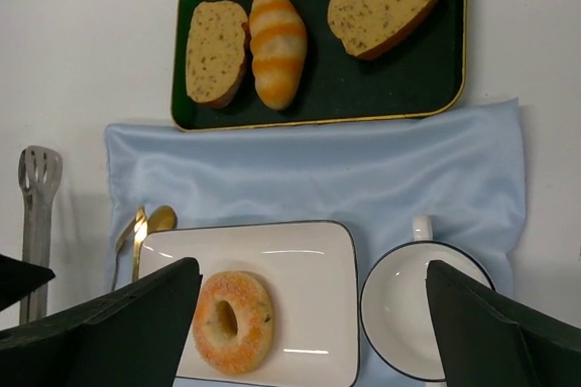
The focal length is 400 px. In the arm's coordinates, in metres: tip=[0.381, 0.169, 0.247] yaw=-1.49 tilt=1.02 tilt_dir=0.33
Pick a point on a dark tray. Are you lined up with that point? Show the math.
Dark tray: at (420, 79)
Spot straight below the gripper: (408, 262)
Gap right in the image ≈ 0.009 m
Gap up in the image ≈ 0.168 m
Image right, in the arm's axes = (cos(yaw), sin(yaw)) = (cos(-1.49), sin(-1.49)) = (0.081, -0.997)
Image up, in the arm's axes = (-sin(yaw), cos(yaw)) = (0.997, 0.081)
Move = gap right * image right + gap up * image up = 0.009 * (0.081, -0.997) + 0.168 * (0.997, 0.081) = (0.168, 0.005) m
New position = tip + move = (0.381, 0.169) + (0.168, 0.005) = (0.549, 0.174) m
Distance to move = sqrt(0.168^2 + 0.005^2) = 0.168 m
Lined up (within 0.02 m)? 0.168 >= 0.02, so no
